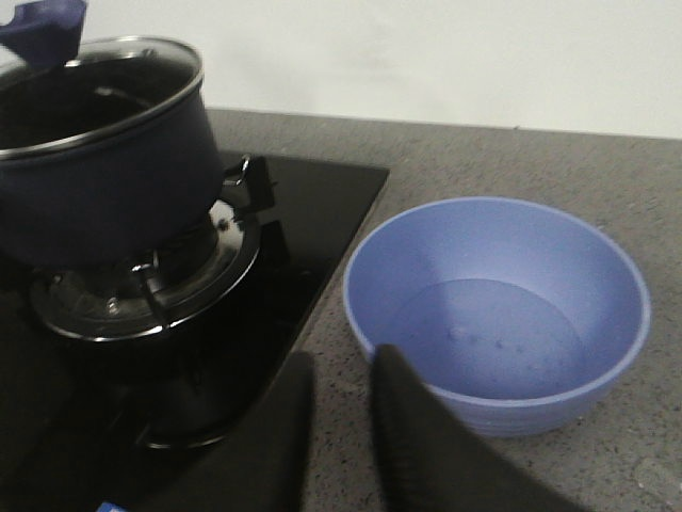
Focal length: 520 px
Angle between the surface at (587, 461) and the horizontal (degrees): 0
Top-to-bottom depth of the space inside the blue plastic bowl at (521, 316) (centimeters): 6.3
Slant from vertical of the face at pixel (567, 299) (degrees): 22
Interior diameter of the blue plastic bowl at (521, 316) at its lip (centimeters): 14.1
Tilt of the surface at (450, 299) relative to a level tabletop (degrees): 20
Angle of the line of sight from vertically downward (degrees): 49
